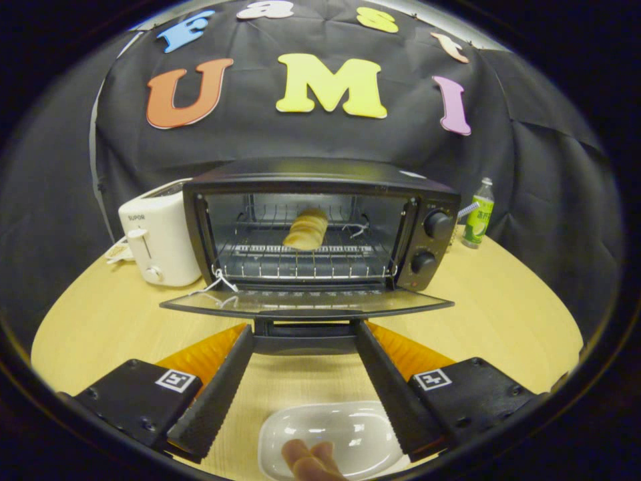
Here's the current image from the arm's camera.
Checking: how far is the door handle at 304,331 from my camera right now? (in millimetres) 141 mm
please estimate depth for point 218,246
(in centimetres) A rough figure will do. 25 cm
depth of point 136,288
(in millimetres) 260 mm
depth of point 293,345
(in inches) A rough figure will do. 5 in
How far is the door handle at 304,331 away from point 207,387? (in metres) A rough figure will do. 0.09 m
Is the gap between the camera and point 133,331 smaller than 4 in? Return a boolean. false
